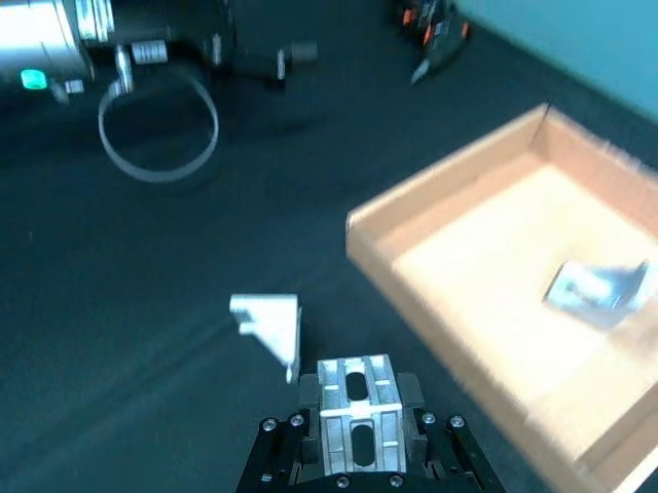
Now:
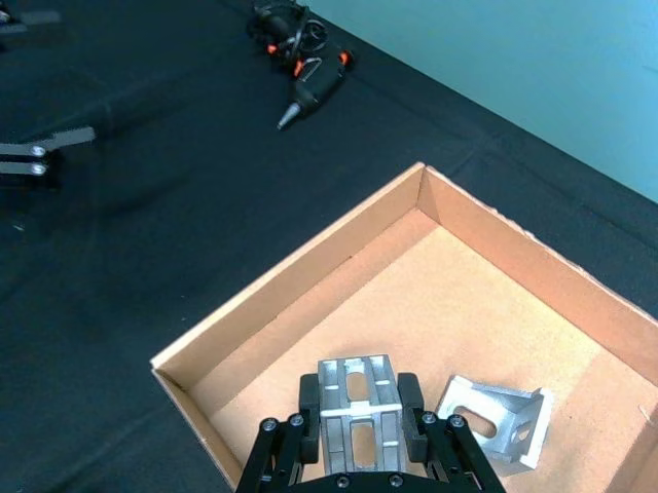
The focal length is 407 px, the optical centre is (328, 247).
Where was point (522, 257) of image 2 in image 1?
[623, 185]
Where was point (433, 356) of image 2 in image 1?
[545, 252]
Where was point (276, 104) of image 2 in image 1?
[405, 64]
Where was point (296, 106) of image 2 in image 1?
[427, 63]
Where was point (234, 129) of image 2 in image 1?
[373, 81]
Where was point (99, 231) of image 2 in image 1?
[273, 144]
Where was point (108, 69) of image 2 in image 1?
[262, 27]
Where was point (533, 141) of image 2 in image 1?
[630, 108]
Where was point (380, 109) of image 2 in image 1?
[494, 75]
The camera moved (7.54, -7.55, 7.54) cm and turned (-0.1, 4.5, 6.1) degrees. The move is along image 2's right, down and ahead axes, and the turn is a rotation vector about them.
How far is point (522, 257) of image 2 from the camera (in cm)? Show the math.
In image 1: (623, 185)
Lens distortion: small
With the camera's turn undone = (623, 185) rotated by (0.1, -4.5, -6.1) degrees = (569, 160)
Disparity in y = 160 - 257 = -97 px
Pixels from centre = 160 - 247 = -87 px
Depth = (focal length * move down - pixels from centre * move ahead) / disparity = (407 * (-7.55) - (-87) * 7.54) / (-97) = (-3072.85 - (-655.98)) / (-97) = -2416.87 / (-97) = 24.9 cm
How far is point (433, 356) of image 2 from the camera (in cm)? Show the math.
In image 1: (545, 252)
Lens distortion: small
With the camera's turn undone = (545, 252) rotated by (0.1, -4.5, -6.1) degrees = (505, 231)
Disparity in y = 231 - 356 = -125 px
Pixels from centre = 231 - 247 = -16 px
Depth = (focal length * move down - pixels from centre * move ahead) / disparity = (407 * (-7.55) - (-16) * 7.54) / (-125) = (-3072.85 - (-120.64)) / (-125) = -2952.21 / (-125) = 23.6 cm
